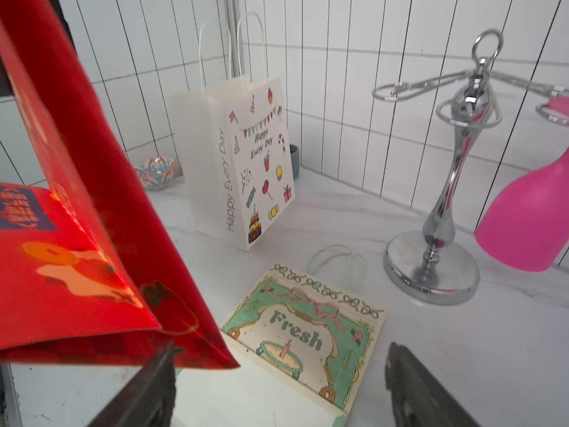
depth at the point at 418,363 = 8.6cm
the point at 205,193 z-depth = 56.0cm
the point at 264,227 z distance from camera = 61.2cm
the point at 453,268 camera distance = 48.9cm
the point at 564,204 or the point at 427,50 farther away = the point at 427,50
viewer distance to the point at 167,394 = 8.9cm
d(the point at 205,193, the point at 418,363) = 51.7cm
